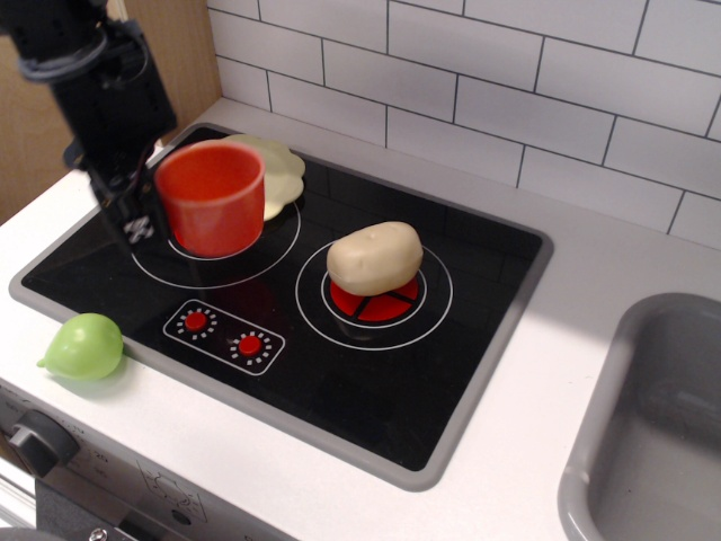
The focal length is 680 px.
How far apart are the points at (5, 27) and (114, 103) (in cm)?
5.1
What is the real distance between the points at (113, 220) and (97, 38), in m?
0.086
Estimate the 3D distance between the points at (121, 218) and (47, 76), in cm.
7.9
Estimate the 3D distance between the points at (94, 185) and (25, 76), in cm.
6.0
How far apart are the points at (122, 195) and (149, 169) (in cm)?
3.8
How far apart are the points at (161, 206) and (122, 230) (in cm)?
2.3
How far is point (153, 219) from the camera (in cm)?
36.3
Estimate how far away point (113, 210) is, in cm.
33.7
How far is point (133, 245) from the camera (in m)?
0.362
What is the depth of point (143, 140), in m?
0.326
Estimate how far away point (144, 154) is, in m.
0.320
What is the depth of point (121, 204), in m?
0.337
